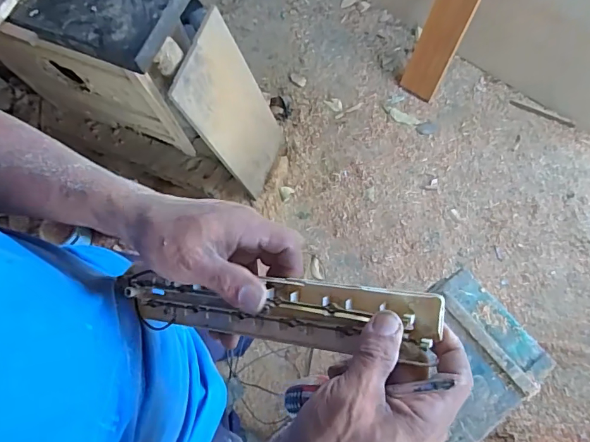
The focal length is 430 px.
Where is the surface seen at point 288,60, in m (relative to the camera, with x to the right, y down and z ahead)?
(-0.024, -0.620, 1.722)

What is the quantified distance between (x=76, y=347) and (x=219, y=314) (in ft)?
0.313

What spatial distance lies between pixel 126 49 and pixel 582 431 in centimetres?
146.0

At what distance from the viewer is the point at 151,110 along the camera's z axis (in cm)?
118.9

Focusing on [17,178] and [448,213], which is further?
[448,213]

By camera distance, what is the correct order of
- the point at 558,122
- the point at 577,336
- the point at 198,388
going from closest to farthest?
the point at 198,388 → the point at 577,336 → the point at 558,122

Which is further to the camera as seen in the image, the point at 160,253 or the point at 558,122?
the point at 558,122

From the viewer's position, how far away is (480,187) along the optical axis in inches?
57.93

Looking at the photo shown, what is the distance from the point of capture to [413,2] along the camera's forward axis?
1727mm

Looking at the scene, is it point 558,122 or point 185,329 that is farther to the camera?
point 558,122

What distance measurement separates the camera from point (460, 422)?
791 mm

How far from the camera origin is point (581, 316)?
1309 millimetres

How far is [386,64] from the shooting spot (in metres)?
1.689

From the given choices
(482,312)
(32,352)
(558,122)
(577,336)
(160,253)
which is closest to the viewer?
(32,352)

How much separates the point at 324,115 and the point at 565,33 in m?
0.837

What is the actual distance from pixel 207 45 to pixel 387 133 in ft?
2.392

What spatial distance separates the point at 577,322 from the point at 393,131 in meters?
0.880

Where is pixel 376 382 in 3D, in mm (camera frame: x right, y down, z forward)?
(46, 92, 237)

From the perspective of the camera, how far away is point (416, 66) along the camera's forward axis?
5.281 feet

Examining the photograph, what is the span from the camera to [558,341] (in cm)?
127.8

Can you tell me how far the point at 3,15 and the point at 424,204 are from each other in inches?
47.47

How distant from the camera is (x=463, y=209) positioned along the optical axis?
4.767 ft

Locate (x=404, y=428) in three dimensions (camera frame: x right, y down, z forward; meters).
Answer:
(0.060, 0.114, 0.227)
